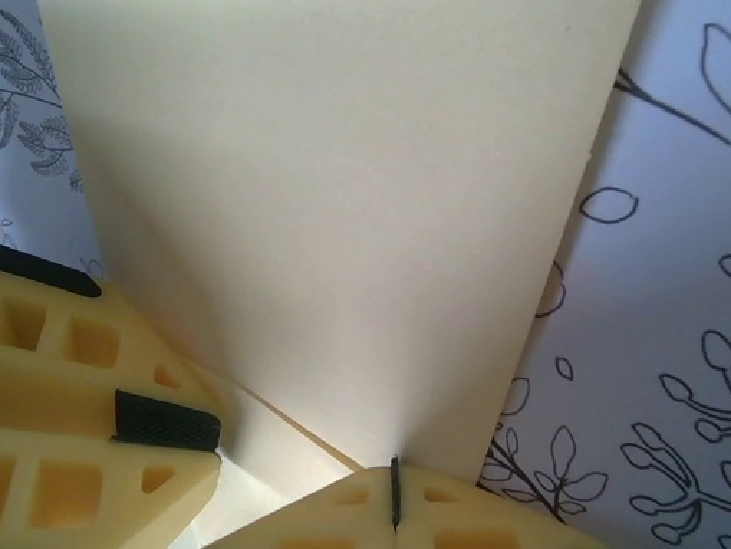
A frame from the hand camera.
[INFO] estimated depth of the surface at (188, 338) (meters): 0.119
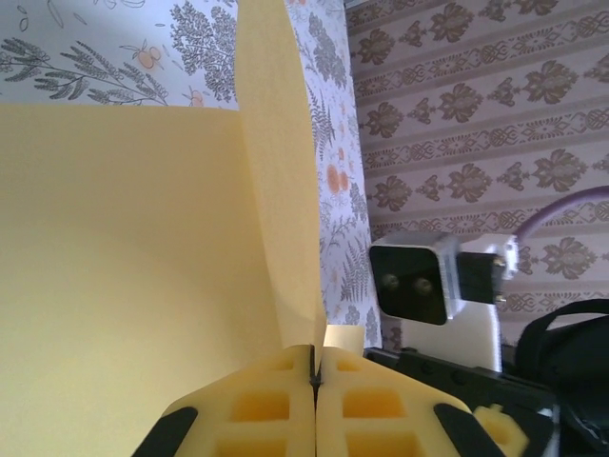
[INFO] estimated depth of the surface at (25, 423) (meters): 0.152
